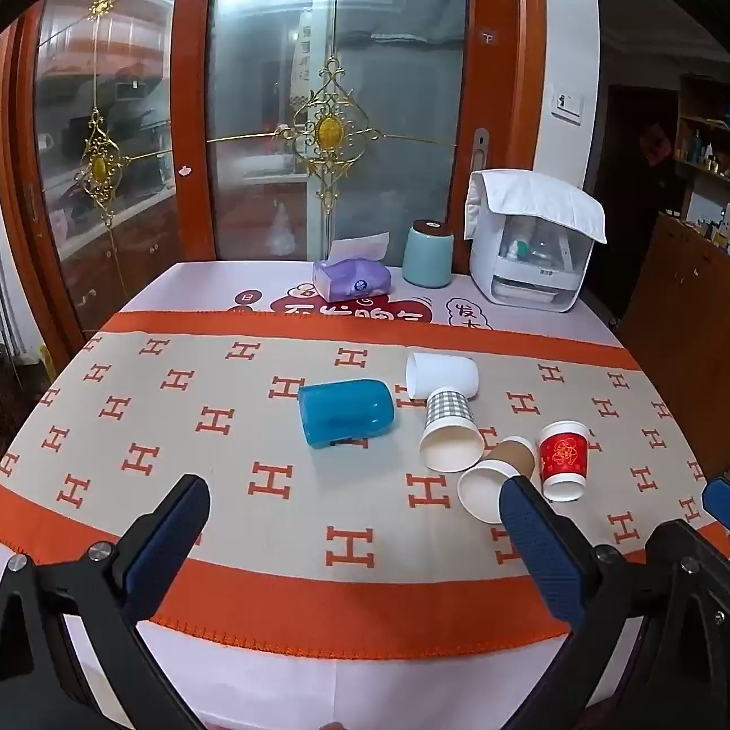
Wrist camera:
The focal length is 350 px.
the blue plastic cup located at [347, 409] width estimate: 6.6 cm
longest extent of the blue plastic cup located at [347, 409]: 10.7 cm
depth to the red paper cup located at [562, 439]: 34.2 cm
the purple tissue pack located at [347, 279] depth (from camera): 64.6 cm
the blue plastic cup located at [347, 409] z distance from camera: 38.3 cm
